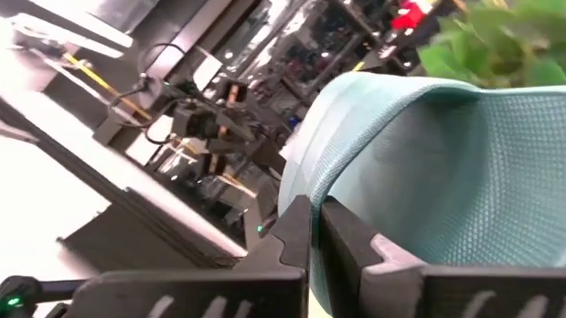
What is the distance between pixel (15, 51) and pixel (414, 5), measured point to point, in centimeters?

352.5 centimeters

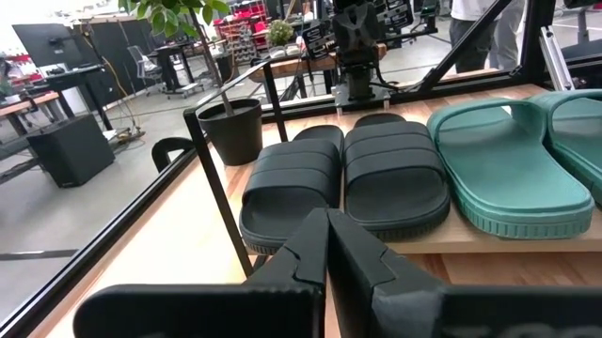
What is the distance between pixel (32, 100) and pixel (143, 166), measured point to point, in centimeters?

128.1 centimeters

